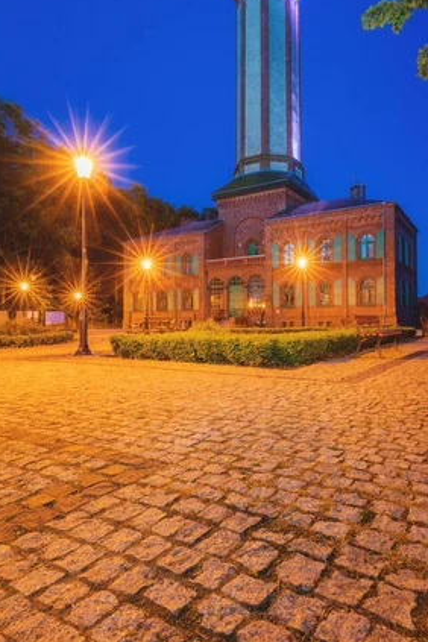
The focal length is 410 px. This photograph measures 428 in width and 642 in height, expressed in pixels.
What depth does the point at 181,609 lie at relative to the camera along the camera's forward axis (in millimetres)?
2023

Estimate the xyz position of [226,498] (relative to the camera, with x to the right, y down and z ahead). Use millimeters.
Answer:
(109, 1319, 3144)

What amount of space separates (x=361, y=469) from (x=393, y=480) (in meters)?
0.30

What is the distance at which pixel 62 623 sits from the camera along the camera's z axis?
1.99 metres

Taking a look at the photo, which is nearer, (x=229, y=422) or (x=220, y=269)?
(x=229, y=422)

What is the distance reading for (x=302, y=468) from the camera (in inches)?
144

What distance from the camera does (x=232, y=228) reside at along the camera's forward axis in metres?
38.0

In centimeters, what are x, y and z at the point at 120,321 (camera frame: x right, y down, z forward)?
(-1015, -15, 4640)

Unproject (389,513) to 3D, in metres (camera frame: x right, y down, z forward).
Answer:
(1.22, 1.32, 2.81)

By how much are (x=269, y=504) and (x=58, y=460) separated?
2.11 m

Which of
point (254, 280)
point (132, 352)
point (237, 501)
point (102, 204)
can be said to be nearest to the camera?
point (237, 501)

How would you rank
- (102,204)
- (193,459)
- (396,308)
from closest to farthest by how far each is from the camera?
(193,459) → (396,308) → (102,204)

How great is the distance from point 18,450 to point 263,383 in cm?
471

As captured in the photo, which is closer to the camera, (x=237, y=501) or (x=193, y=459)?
(x=237, y=501)

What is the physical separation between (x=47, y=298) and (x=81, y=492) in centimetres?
3570

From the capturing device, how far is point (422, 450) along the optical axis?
4006 millimetres

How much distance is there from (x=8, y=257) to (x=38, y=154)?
8.99 meters

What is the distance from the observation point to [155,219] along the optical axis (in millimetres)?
54716

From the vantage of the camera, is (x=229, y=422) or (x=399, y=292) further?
(x=399, y=292)

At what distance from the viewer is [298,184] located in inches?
1419

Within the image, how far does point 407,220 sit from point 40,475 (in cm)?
3302

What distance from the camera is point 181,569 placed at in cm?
232

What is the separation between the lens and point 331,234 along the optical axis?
2929 cm
